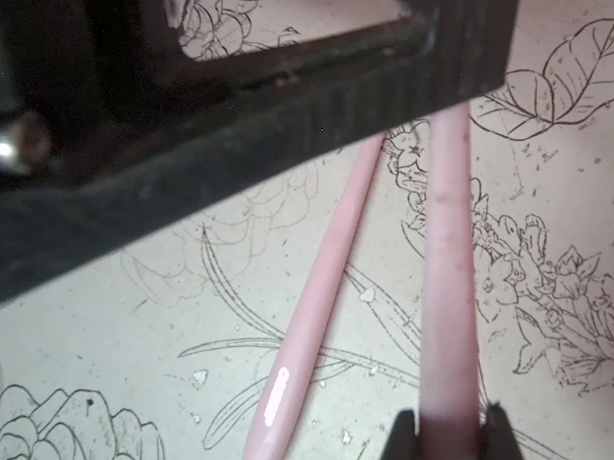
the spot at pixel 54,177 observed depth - 7.2 centimetres
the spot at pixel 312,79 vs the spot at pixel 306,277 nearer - The spot at pixel 312,79
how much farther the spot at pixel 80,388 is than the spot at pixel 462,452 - 15.8 centimetres
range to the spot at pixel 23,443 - 25.8 centimetres
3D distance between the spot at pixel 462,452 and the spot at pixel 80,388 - 19.7 centimetres
